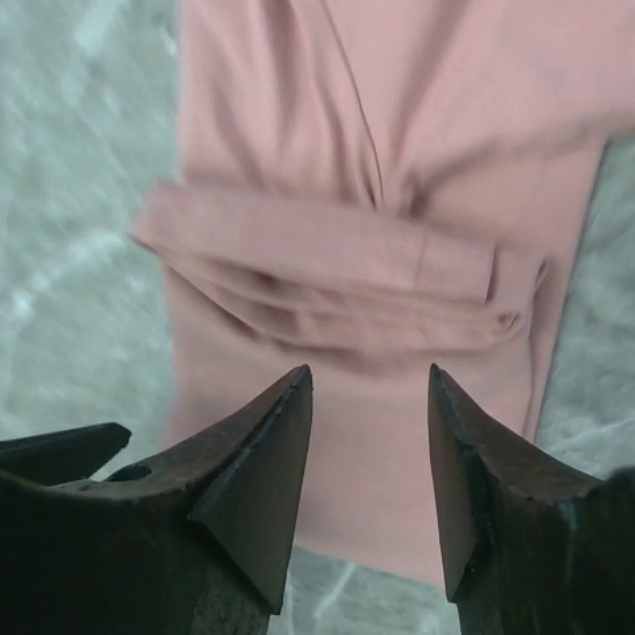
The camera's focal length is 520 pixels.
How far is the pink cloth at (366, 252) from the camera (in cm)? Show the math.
Actual size ≈ 18.6 cm
Opposite edges: (146, 207), (563, 293)
Size in pixels = √((563 − 146)² + (293 − 207)²) = 426 px
Depth = focal length × actual size ÷ size in pixels = 520 × 18.6 ÷ 426 = 22.7 cm
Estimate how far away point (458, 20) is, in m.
0.218
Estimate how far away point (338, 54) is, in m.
0.229
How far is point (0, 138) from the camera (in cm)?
30.5
